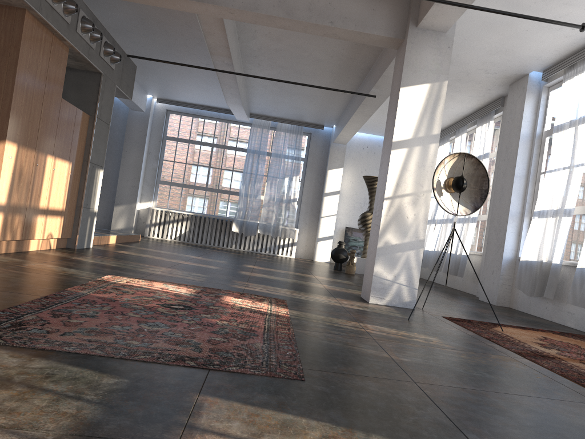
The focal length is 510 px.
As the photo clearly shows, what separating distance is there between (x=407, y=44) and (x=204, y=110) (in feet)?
30.9

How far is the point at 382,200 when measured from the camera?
6.35m

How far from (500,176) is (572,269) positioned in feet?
8.67

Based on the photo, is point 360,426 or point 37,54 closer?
point 360,426

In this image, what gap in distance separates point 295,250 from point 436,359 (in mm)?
11353

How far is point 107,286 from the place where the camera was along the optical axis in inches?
176

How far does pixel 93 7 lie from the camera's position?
8.47 metres

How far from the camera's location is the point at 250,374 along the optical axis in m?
2.49

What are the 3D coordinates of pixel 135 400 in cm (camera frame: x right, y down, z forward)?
(-68, 65, 193)

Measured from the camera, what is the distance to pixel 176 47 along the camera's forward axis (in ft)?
32.3

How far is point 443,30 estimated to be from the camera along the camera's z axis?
6.25m

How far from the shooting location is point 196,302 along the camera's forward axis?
4311 mm

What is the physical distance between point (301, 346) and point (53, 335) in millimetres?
1446

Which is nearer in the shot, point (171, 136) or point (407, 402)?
point (407, 402)

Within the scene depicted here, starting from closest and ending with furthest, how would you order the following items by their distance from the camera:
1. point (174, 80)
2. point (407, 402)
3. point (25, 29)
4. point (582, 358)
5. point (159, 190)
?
point (407, 402), point (582, 358), point (25, 29), point (174, 80), point (159, 190)

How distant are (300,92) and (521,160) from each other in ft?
17.7

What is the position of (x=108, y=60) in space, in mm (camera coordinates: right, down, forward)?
(-3190, -2643, 7858)

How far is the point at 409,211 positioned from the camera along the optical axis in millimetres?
6282

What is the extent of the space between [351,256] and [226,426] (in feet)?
31.1

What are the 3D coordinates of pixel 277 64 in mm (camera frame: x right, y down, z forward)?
(-716, -3279, 9982)

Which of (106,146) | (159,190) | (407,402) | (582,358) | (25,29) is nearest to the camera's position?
(407,402)

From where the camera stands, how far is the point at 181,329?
10.6 feet

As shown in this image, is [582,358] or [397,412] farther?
[582,358]
